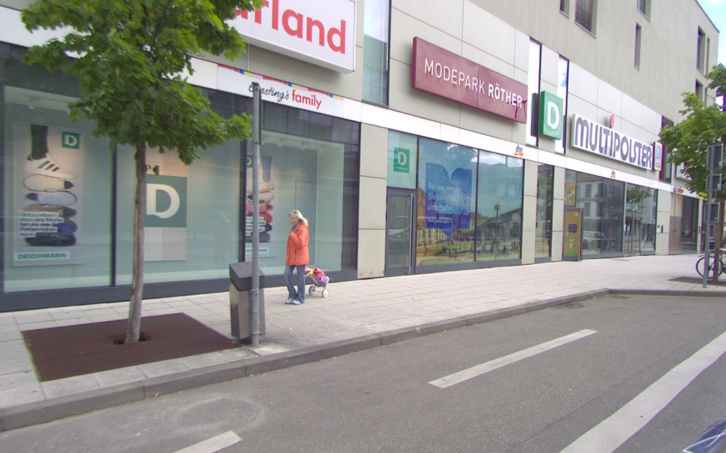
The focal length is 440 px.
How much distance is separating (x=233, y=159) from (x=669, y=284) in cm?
1166

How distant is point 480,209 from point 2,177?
12.0m

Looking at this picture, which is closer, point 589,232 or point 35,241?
point 35,241

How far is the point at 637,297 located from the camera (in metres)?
10.5

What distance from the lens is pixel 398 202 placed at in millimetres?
11466

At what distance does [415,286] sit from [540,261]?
8710 millimetres

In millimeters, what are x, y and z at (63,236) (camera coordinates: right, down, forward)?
(-5248, 165, 7476)

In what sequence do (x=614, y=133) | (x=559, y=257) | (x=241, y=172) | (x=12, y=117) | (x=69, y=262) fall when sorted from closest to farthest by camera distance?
(x=12, y=117) < (x=69, y=262) < (x=241, y=172) < (x=559, y=257) < (x=614, y=133)

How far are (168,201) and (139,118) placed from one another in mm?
4489

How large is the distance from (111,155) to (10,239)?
81.8 inches

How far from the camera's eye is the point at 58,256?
24.5 feet

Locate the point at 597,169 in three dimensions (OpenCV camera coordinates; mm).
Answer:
(10327, -2420, 19929)

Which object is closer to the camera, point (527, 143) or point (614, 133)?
point (527, 143)

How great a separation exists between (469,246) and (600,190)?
34.9ft

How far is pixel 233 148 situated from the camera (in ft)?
31.8

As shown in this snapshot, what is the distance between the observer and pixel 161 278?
312 inches

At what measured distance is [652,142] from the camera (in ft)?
79.8

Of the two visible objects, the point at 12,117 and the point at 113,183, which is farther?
the point at 113,183

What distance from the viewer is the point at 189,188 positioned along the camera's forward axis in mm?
9046

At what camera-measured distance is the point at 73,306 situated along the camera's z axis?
6.53 m

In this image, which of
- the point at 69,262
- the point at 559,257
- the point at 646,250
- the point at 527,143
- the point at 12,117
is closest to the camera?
the point at 12,117

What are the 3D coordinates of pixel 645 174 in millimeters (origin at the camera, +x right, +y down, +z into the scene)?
(15080, -2680, 24246)

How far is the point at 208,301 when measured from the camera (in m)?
7.14
